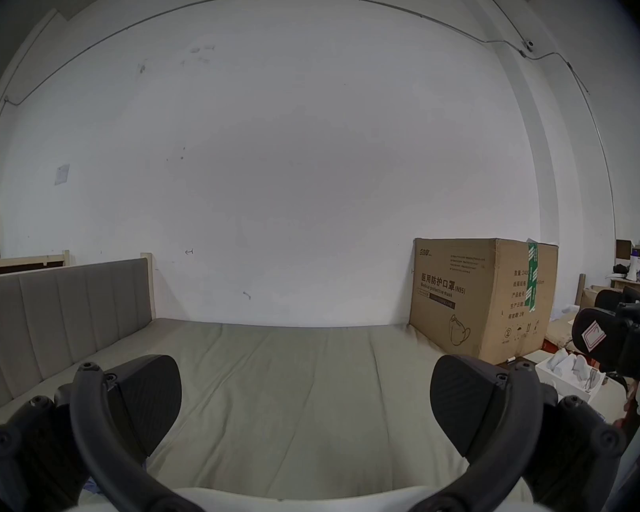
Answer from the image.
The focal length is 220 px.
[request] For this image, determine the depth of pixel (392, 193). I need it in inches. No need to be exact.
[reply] Around 47 inches.
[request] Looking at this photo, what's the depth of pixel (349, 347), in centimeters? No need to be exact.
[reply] Close to 93 centimeters.
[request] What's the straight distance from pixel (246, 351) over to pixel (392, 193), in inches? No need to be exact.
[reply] About 43 inches.
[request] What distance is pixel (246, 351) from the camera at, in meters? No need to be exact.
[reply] The depth is 0.83 meters.
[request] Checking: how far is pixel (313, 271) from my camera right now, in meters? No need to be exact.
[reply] Its depth is about 1.17 meters.
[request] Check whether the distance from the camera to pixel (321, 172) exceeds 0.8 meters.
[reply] Yes
